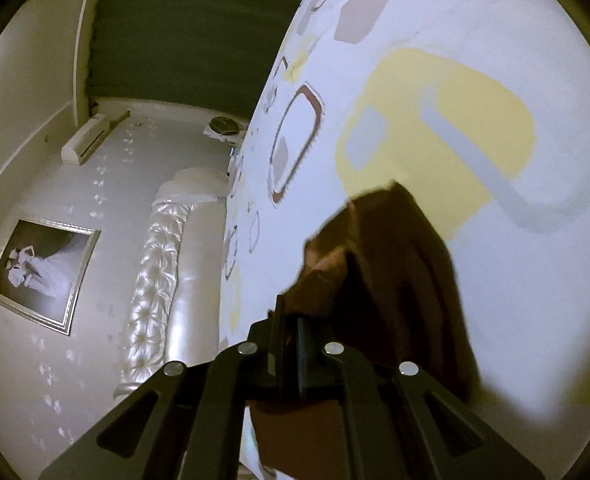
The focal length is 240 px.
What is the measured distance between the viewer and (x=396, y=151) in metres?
0.183

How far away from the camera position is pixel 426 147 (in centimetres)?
15.1

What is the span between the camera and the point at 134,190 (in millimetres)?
1608

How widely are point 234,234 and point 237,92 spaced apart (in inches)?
72.48

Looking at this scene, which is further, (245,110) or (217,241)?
(245,110)

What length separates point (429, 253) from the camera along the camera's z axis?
0.471ft

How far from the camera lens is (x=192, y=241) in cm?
132.9

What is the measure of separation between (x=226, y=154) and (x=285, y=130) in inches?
68.28

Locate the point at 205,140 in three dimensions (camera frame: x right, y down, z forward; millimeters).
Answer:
(-890, -993, 2125)

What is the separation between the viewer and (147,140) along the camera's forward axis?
6.456 feet

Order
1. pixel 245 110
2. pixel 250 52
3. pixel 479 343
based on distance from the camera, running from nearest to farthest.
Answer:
pixel 479 343 < pixel 250 52 < pixel 245 110

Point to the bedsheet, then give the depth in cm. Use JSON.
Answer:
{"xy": [467, 87], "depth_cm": 10.8}

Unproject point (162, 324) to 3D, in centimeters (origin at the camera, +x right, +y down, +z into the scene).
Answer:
(-66.6, 42.9, 101.7)

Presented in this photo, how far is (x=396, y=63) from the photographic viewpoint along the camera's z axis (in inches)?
7.09

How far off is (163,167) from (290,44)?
1.576 metres

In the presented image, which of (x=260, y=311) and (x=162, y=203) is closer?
(x=260, y=311)

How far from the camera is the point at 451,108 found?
12.5cm

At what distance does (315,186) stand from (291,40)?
0.862 meters

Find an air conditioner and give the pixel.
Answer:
[87, 141]
